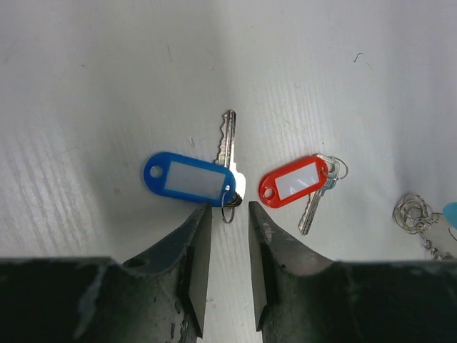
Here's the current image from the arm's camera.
Is it true or false that the blue-tagged key seen at column 173, row 175 lies on the side of the silver key seen at column 305, row 223 opposite the left?
Answer:
False.
Taking error as where the robot ended minus where it should be, in image x increasing rightward: if it should be at the blue-tagged key seen at column 173, row 175 but ended at the red-tagged key seen at column 293, row 181, is the error negative or positive?
Answer:
Positive.
If this picture were projected onto a translucent screen, which side would the silver key seen at column 305, row 223 be on for someone watching from behind it: right or left?
Answer:
Left.
